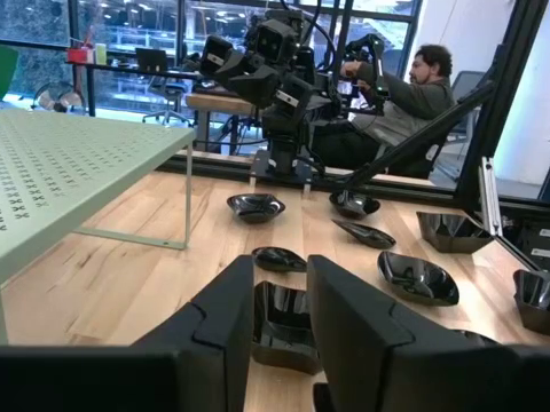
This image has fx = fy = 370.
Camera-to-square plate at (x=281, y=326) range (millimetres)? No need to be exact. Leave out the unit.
347
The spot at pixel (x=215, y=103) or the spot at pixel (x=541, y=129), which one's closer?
spot at pixel (x=215, y=103)
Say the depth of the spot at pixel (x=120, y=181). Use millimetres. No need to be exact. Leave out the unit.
249
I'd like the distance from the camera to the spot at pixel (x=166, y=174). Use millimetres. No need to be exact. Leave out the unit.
732
